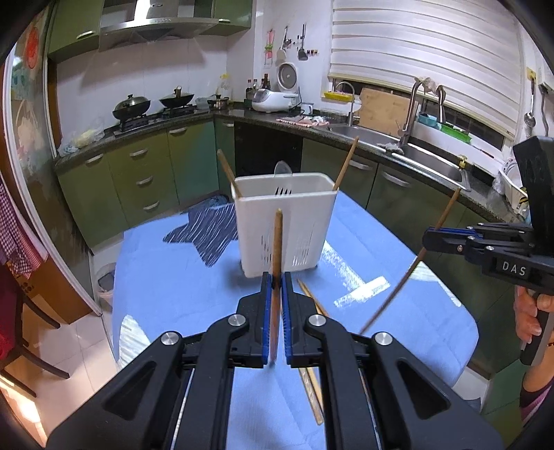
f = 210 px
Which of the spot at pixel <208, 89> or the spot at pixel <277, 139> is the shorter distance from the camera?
the spot at pixel <277, 139>
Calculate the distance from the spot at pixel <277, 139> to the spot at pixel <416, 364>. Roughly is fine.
around 118 cm
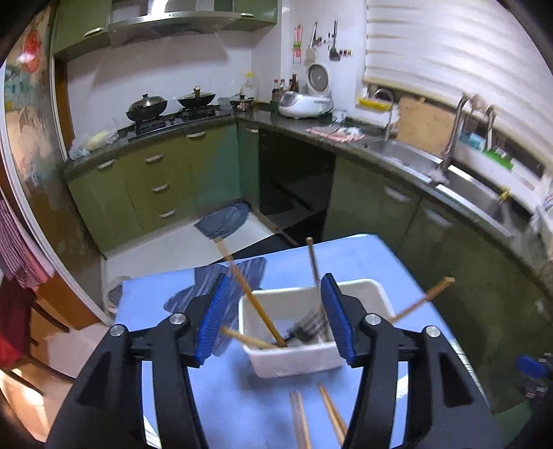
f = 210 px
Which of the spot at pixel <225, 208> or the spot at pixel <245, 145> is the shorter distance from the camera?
the spot at pixel <245, 145>
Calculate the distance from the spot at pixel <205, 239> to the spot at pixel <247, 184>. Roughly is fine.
around 53 cm
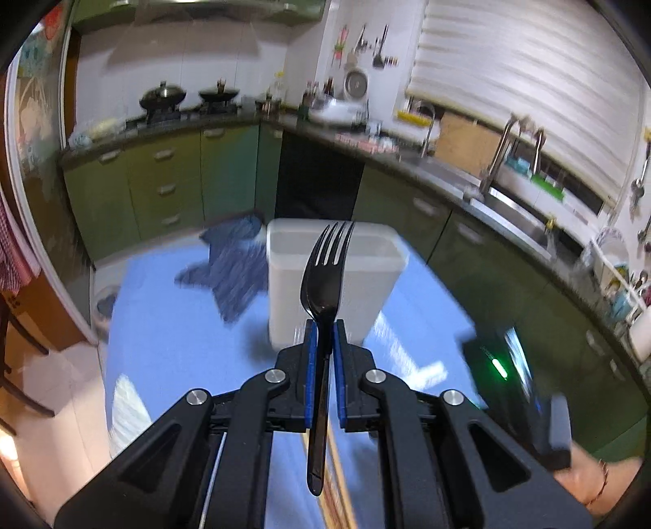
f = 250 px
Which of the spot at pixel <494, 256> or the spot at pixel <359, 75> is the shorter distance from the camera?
the spot at pixel <494, 256>
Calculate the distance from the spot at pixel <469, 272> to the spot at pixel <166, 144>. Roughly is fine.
around 156 cm
